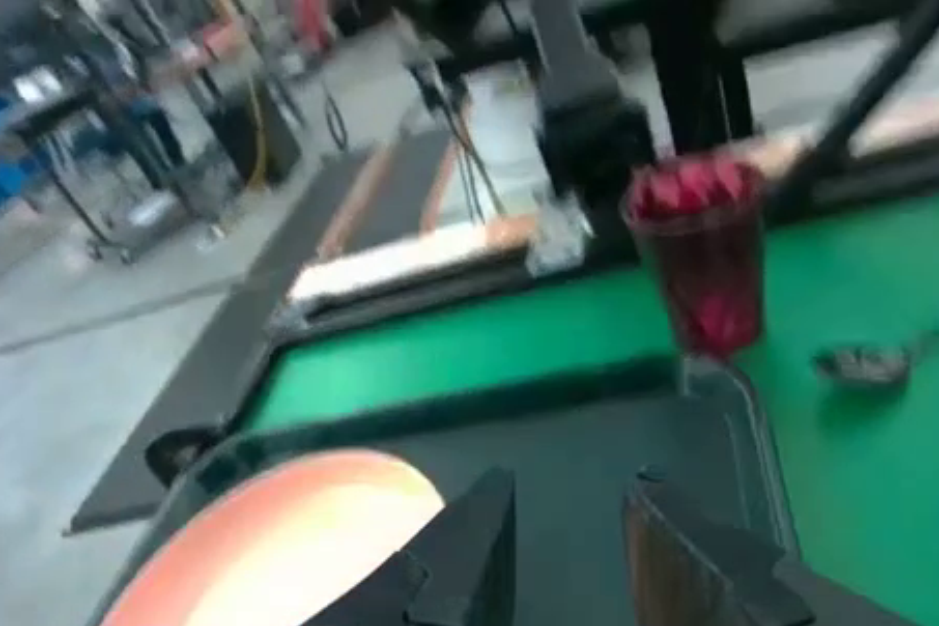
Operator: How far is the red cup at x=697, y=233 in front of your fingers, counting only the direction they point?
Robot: 0.306 meters
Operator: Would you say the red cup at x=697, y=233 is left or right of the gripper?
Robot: right
